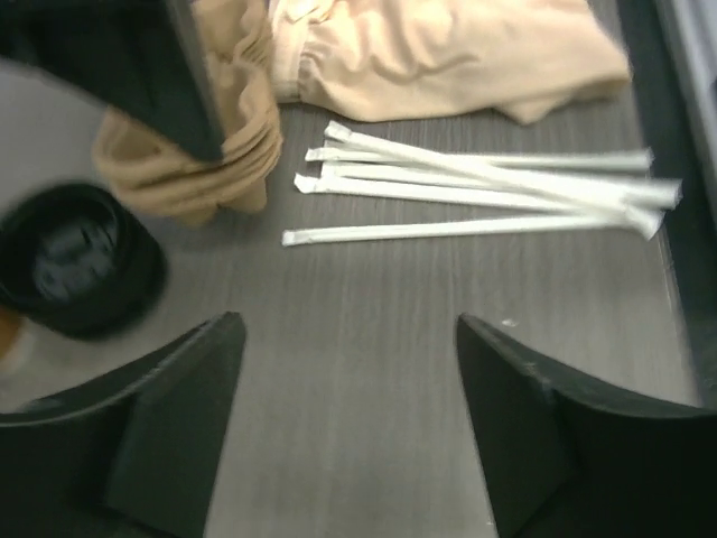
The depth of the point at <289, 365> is 27.9 centimetres.
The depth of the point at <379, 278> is 29.5 centimetres.
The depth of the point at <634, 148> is 30.7 centimetres.
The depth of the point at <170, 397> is 9.1 centimetres.
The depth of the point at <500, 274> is 28.3 centimetres.
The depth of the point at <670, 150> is 31.3 centimetres.
